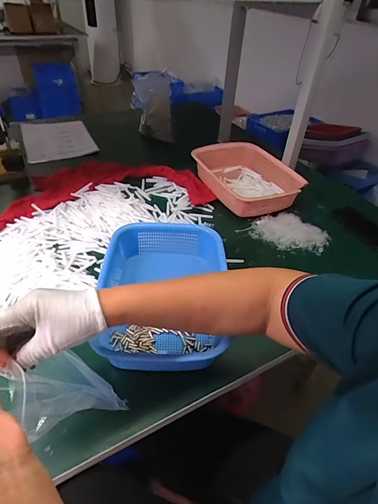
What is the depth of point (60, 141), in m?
1.110
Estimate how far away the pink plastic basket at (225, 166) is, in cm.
87.6
